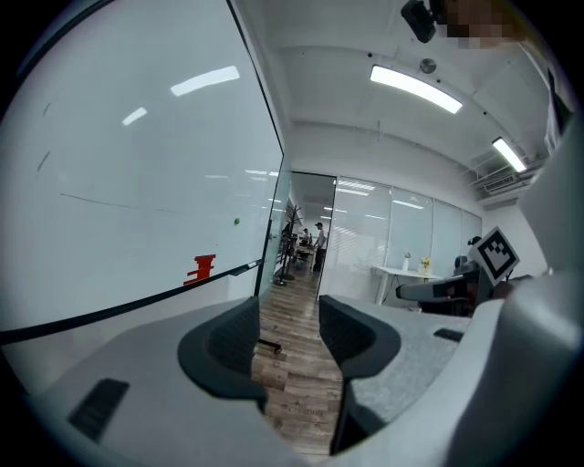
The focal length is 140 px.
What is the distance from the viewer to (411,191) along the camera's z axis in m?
2.24

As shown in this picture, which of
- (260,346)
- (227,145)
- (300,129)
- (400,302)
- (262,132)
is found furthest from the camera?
(300,129)

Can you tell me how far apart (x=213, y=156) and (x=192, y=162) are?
8.8cm

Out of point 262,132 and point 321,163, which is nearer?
point 262,132

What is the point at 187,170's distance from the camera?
29.0 cm

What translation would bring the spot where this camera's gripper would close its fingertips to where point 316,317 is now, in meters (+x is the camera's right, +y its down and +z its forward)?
(0.339, 1.170, 1.589)

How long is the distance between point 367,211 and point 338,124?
1.98m

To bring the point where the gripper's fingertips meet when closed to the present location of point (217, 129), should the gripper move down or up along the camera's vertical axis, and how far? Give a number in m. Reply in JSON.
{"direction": "up", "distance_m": 0.369}

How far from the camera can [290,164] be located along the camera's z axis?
95.86 inches

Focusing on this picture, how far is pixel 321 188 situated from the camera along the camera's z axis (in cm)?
291.9

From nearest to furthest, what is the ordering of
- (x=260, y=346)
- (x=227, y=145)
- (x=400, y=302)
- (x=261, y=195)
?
(x=227, y=145), (x=261, y=195), (x=260, y=346), (x=400, y=302)

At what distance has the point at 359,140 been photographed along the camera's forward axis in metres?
2.40

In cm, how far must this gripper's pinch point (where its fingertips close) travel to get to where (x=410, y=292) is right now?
19.6

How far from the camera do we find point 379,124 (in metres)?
1.96

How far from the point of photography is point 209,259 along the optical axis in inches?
17.24

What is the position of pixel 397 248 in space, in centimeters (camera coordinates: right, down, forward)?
(199.9, 35.7, 220.6)

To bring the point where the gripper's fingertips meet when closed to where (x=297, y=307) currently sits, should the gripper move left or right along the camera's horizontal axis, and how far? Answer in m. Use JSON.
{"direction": "right", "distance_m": 0.096}

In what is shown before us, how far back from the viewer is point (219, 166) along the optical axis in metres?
0.41

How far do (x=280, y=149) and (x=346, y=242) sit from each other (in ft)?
6.38

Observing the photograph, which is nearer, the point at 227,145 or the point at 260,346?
the point at 227,145

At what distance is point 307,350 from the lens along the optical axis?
1.06 metres

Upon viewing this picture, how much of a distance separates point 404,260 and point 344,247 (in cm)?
112.3

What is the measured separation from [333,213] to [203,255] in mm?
2315

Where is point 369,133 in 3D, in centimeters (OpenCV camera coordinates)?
(167.9, -207.2, 237.8)

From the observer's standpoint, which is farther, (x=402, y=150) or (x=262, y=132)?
(x=402, y=150)

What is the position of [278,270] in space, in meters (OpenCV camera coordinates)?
(-0.320, 1.064, 3.491)

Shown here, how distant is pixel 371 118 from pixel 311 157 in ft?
4.62
